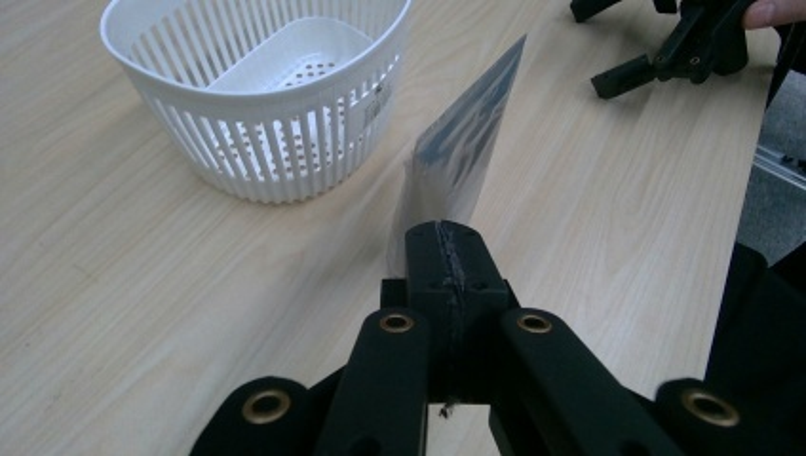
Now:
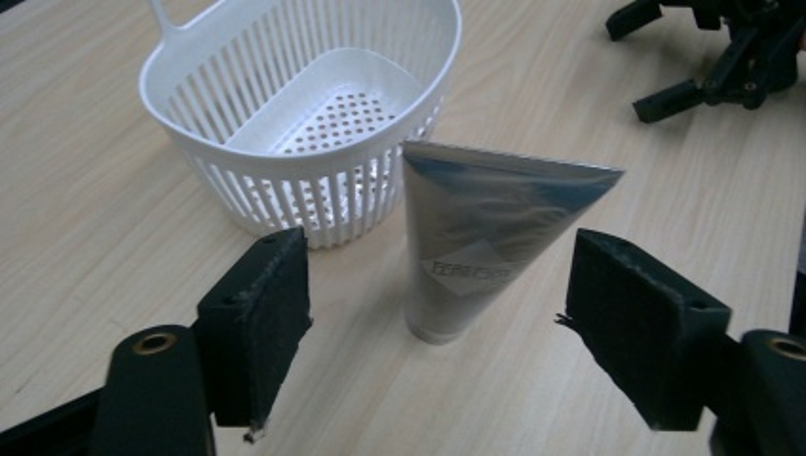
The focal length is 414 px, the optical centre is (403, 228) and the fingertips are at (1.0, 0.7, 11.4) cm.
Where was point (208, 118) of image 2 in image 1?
[174, 74]
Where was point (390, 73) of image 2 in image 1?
[358, 43]
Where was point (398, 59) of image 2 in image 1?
[364, 29]
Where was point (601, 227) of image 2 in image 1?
[555, 192]
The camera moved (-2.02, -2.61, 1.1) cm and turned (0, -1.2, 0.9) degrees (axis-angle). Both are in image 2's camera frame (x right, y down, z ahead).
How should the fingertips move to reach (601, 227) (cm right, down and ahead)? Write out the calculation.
Same point in image 1: (555, 192)
Lens distortion: small
Without the rotation = (555, 192) rotated by (0, 1.2, -0.9) degrees = (564, 189)
Parallax in y = 189 − 227 = -38 px
Pixels from centre = 189 − 228 = -39 px
Depth = (focal length × move down − pixels from centre × move ahead) ÷ parallax = (414 × (-2.61) − (-39) × 1.1) ÷ (-38) = (-1080.54 − (-42.9)) ÷ (-38) = -1037.64 ÷ (-38) = 27.3 cm
Right of the camera = (x − centre x) × depth ÷ focal length = (601 − 403) × 27.3 ÷ 414 = 13.1 cm
Down from the camera = (y − centre y) × depth ÷ focal length = (227 − 228) × 27.3 ÷ 414 = -0.1 cm
From the fingertips = (right, down, depth) − fingertips = (13.1, -0.1, 27.3) − (1.0, 0.7, 11.4) = (12.1, -0.8, 15.9) cm
Is that point where the fingertips would close? no
